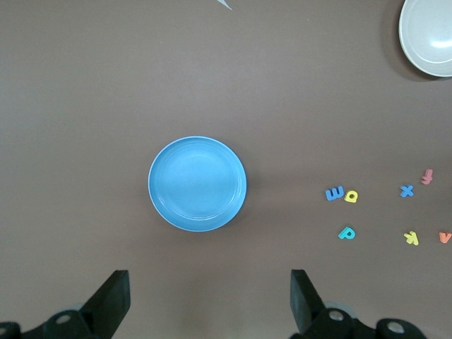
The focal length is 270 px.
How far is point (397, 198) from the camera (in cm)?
59.2
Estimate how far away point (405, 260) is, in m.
0.62
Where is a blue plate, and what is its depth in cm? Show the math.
Location: (198, 183)
Edges: (147, 184), (246, 184)
Apparent span = 246 - 147 = 99 px
Real span ≈ 19.9 cm
Distance from the camera = focal length · real span / apparent span = 270 · 19.9 / 99 = 54.3 cm
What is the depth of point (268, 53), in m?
0.53
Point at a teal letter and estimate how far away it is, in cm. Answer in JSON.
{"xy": [346, 232], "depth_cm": 60.0}
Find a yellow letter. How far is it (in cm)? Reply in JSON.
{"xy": [351, 197], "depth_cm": 58.8}
